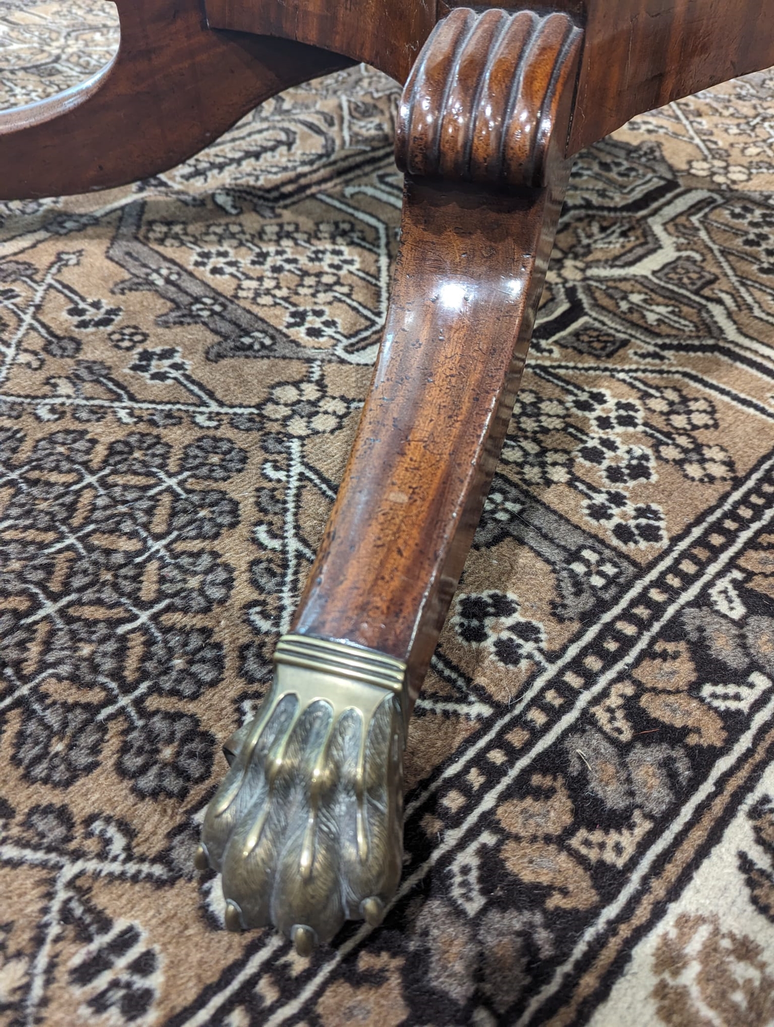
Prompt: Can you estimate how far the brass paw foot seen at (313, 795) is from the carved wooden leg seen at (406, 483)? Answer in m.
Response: 0.12

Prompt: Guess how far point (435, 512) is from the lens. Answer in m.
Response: 0.44

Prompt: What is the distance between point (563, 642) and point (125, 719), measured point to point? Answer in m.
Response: 0.19

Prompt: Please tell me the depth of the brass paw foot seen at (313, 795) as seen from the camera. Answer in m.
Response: 0.38

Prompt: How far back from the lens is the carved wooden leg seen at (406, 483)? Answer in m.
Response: 0.44

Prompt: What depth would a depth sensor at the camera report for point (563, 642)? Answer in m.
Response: 0.52

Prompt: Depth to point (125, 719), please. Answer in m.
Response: 0.49

